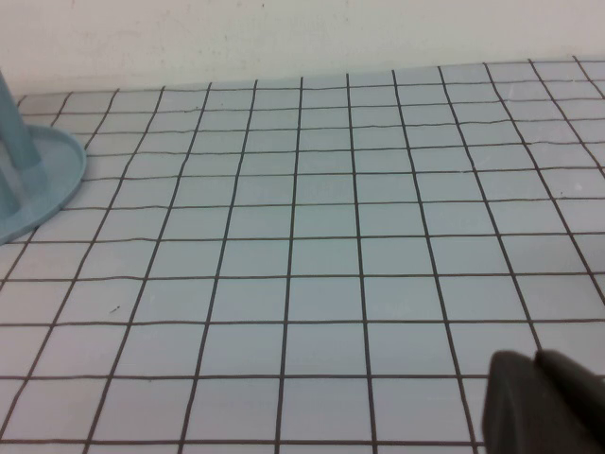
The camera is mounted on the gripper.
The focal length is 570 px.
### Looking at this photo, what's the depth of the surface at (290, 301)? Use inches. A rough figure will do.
12 inches

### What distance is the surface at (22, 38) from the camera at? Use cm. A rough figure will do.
47 centimetres

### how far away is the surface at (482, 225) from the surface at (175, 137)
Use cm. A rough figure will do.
24 centimetres

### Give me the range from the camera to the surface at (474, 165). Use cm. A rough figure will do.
41 centimetres

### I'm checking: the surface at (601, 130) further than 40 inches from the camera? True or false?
false

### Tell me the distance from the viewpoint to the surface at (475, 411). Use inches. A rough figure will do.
10 inches

